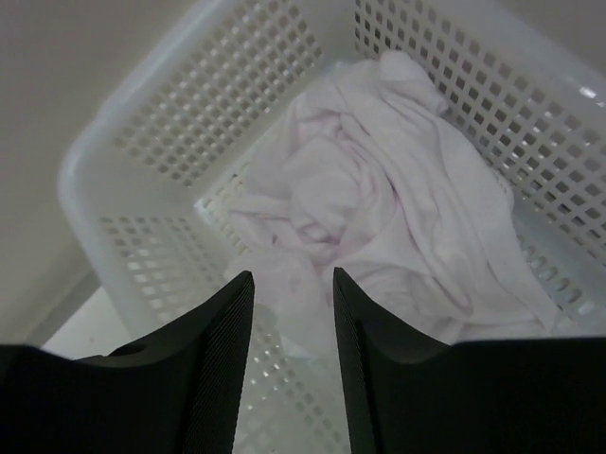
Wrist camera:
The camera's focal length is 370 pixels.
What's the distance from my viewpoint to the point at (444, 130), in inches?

9.3 in

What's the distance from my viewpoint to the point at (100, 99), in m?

0.245 m

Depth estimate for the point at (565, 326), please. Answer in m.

0.232 m

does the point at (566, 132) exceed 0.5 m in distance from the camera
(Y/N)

N

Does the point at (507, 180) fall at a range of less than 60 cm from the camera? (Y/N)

Y

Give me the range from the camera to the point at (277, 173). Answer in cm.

27.2 cm

